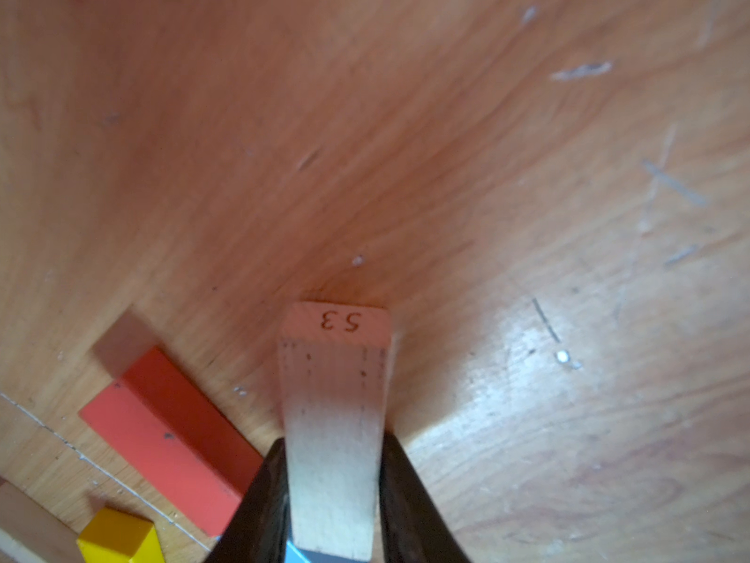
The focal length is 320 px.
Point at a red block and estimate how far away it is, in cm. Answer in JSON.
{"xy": [153, 417], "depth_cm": 9.4}
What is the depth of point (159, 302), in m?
0.096
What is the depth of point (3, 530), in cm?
16.2
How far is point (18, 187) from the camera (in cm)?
9.1
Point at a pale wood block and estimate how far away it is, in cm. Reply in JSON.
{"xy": [334, 356], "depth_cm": 6.8}
